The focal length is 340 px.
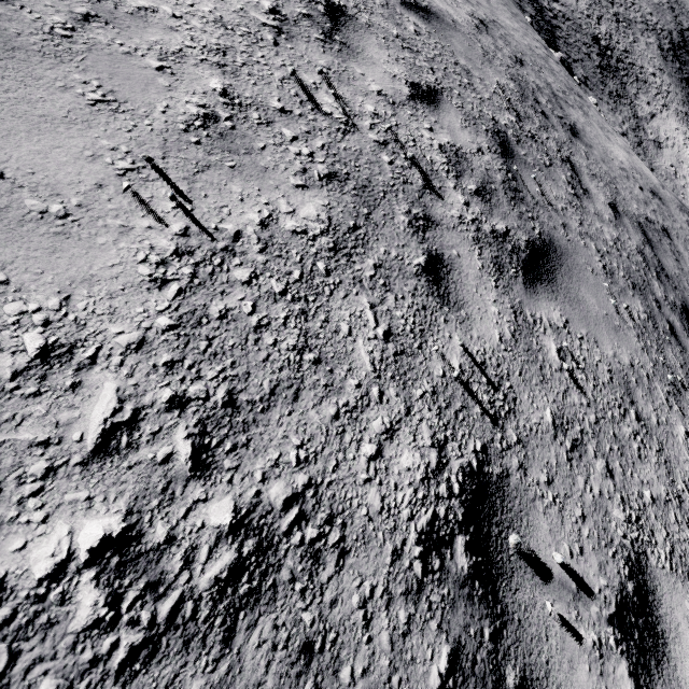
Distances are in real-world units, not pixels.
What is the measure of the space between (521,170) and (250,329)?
12.6 feet

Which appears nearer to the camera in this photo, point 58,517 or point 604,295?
point 58,517

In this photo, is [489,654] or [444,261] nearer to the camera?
[489,654]

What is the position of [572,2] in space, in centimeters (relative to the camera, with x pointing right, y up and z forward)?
(2646, 3972, 4003)

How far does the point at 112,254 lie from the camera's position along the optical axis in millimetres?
1175

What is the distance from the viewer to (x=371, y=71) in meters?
2.92

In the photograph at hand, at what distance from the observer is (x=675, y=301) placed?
506 cm

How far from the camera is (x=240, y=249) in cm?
145

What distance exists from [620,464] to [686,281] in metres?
6.42

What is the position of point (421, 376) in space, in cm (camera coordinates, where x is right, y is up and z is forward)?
(37, -15, 165)

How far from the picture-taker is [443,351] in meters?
1.80

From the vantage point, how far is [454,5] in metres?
6.18

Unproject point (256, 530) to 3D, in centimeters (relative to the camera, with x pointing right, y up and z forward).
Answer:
(-26, -56, 104)

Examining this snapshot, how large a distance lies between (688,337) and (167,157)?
6.20 m

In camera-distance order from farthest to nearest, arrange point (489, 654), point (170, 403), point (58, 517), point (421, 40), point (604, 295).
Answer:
1. point (421, 40)
2. point (604, 295)
3. point (489, 654)
4. point (170, 403)
5. point (58, 517)

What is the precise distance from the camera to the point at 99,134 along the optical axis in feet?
4.44

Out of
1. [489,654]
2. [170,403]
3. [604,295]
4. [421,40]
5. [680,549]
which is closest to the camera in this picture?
[170,403]

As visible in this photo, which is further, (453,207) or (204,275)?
(453,207)

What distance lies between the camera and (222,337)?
1.24m

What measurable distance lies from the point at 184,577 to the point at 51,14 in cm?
233

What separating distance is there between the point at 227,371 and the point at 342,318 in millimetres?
583

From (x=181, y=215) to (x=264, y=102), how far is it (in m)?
1.08

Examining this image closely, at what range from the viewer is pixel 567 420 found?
2.10m
